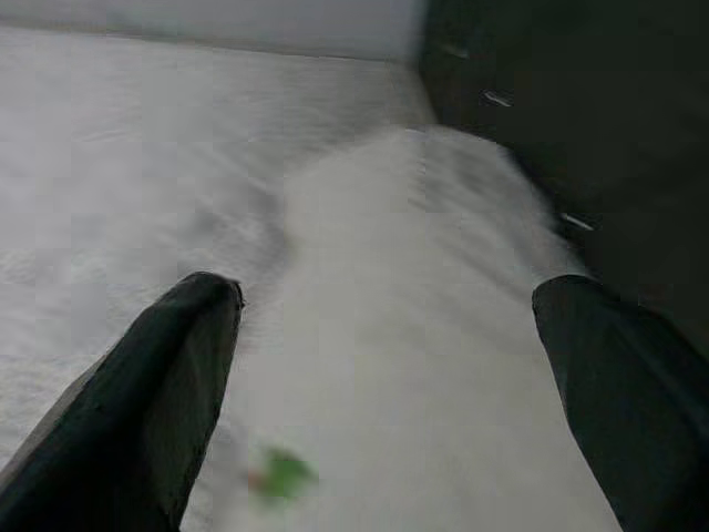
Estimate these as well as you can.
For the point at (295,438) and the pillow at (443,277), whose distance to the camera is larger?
Checking the point at (295,438) against the pillow at (443,277), the farther from the camera turns out to be the pillow at (443,277).
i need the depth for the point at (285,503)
The range from the camera to the point at (285,503) is 23.8 cm.
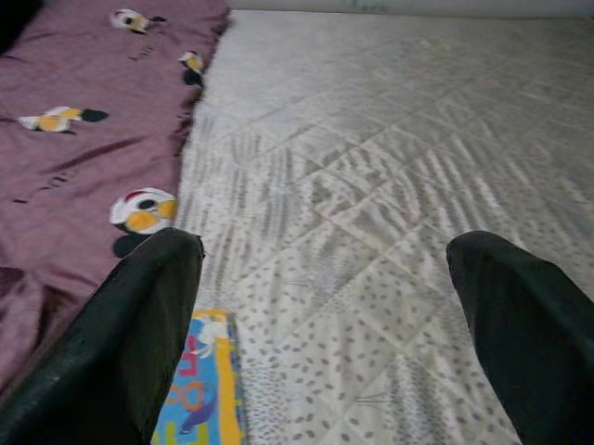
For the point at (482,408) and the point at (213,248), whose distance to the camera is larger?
Checking the point at (482,408) against the point at (213,248), the farther from the camera turns out to be the point at (213,248).
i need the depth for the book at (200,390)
The range from the camera to the book at (200,390) is 35.9 cm.
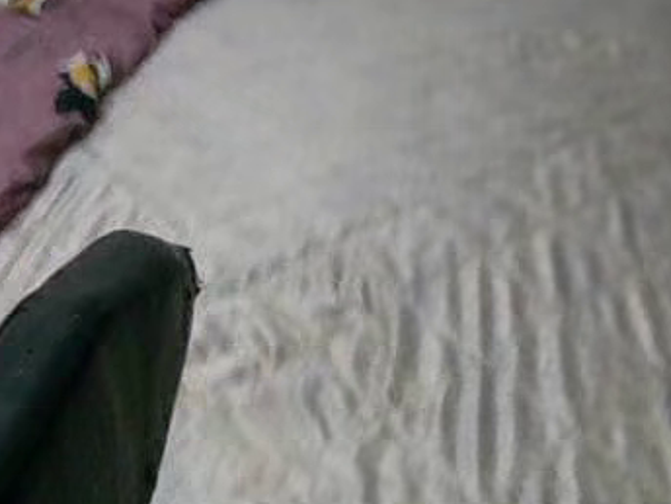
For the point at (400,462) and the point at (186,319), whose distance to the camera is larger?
Checking the point at (400,462) against the point at (186,319), the farther from the camera turns out to be the point at (400,462).
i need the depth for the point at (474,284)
The range from the camera to the point at (474,284) is 67.6 cm.
